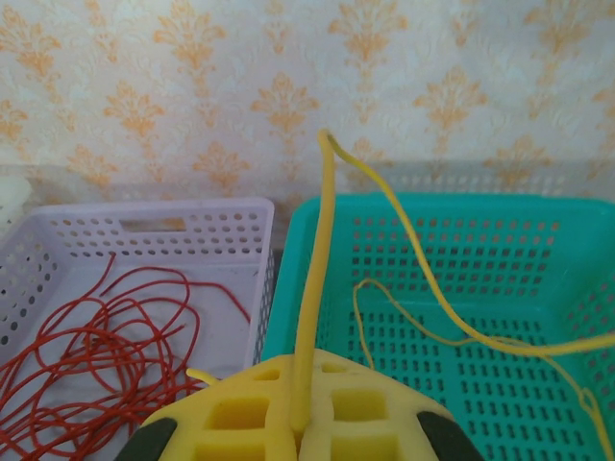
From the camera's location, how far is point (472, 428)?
27.6cm

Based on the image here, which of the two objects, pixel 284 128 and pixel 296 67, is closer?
pixel 296 67

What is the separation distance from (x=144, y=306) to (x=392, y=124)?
0.295 meters

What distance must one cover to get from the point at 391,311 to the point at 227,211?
0.597 feet

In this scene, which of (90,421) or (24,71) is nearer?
(90,421)

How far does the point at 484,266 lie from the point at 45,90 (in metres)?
0.428

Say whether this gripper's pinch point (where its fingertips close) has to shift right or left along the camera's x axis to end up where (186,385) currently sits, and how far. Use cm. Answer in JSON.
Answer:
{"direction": "left", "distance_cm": 9.3}

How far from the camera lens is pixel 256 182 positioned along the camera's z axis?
1.292ft

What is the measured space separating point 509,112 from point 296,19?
0.637 ft

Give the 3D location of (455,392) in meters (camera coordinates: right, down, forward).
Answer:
(0.120, 0.126, 0.293)

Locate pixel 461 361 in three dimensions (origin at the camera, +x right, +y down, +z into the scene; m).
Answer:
(0.131, 0.108, 0.311)

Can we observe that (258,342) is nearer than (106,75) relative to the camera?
Yes

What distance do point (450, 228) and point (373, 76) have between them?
0.141 m

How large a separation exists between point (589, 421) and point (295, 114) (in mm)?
329

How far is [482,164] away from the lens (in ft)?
1.166

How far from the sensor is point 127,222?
38.1cm

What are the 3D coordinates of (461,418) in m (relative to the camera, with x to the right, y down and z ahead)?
(0.118, 0.139, 0.279)

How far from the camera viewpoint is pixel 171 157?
1.257ft

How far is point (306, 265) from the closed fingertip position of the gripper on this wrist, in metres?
0.190

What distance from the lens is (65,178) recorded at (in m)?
0.414

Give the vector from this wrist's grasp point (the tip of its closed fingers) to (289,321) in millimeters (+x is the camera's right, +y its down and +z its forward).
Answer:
(-9, 22, 144)

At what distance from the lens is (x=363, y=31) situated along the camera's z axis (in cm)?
28.8

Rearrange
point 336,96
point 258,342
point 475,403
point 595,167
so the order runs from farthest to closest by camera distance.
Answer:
point 595,167, point 336,96, point 475,403, point 258,342

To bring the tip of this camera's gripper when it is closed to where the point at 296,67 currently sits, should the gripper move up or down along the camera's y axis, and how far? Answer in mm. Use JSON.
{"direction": "up", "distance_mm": 170}

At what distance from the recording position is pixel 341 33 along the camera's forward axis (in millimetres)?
290

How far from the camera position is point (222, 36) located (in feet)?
0.984

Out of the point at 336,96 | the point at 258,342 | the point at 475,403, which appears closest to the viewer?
the point at 258,342
